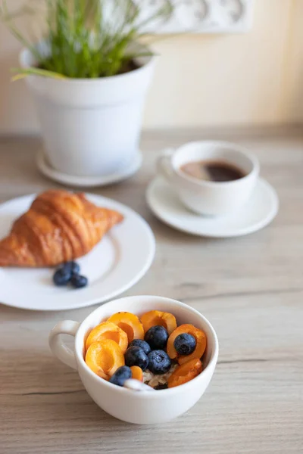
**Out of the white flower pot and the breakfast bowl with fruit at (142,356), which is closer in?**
the breakfast bowl with fruit

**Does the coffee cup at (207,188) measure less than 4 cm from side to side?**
no

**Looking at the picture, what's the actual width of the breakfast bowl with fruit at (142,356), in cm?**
10.8 cm

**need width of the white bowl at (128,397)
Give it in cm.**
10.4 cm

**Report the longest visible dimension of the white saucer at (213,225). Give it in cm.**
14.1 cm

